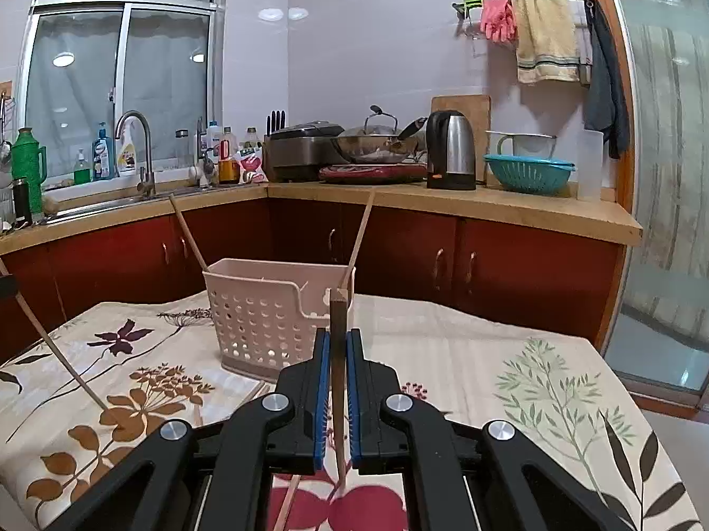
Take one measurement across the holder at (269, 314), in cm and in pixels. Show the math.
Actual span ≈ 15.9 cm
Edge pixels: (271, 381), (278, 261)
Span in the image = √((278 - 271)² + (381 - 261)²) = 120 px
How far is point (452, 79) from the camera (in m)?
1.13
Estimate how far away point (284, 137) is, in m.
1.23
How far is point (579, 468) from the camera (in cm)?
21.1
